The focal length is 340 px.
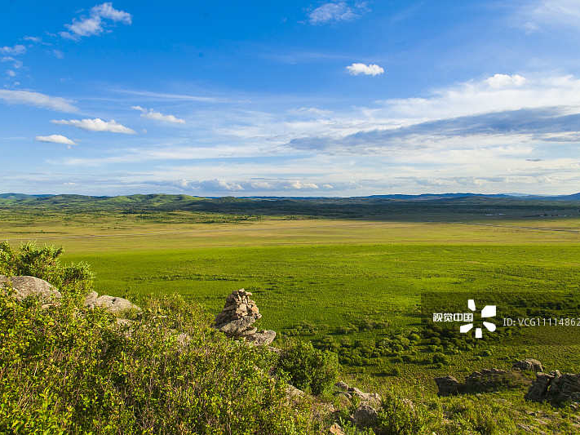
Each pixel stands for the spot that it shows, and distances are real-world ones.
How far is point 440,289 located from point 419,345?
78.1 ft

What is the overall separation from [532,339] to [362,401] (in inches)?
1024

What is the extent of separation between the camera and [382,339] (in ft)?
122

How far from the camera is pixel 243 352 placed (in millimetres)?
18085

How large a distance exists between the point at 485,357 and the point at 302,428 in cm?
2696

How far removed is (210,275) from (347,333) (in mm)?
37953

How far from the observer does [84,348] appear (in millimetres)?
15228

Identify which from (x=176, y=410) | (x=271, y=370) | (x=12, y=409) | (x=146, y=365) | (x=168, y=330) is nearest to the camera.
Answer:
(x=12, y=409)

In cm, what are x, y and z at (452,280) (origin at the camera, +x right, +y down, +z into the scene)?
(2992, 1168, 6295)

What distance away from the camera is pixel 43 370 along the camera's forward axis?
43.2 ft

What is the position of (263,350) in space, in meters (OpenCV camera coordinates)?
(-1.95, 9.69, 24.80)

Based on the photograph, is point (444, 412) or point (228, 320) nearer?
point (444, 412)

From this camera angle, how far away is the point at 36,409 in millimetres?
10929

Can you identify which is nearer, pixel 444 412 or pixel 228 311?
pixel 444 412

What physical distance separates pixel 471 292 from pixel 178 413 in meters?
52.7

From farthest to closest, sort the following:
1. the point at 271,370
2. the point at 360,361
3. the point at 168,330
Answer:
the point at 360,361 > the point at 271,370 > the point at 168,330

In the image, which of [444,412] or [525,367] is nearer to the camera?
[444,412]

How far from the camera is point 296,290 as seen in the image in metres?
57.5

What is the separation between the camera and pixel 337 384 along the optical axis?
2638 cm

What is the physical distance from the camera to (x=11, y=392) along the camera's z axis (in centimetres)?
1175

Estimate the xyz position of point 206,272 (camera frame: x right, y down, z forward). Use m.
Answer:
(-17.80, 11.81, 73.13)

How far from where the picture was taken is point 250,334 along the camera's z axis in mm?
32455

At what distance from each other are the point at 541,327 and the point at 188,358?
41784 mm
